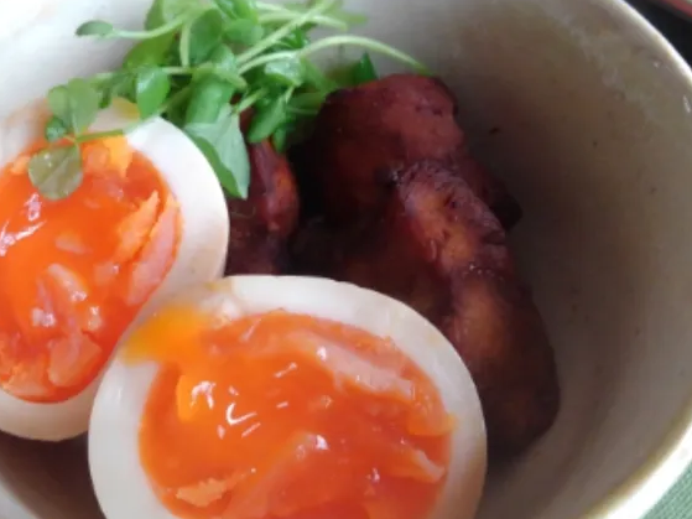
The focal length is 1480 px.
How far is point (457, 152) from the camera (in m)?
0.227
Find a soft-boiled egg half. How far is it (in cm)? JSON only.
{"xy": [289, 439], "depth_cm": 19.3}
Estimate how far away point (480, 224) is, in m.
0.217
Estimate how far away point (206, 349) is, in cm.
19.7
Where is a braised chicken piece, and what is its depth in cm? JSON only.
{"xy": [452, 291], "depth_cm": 21.0}
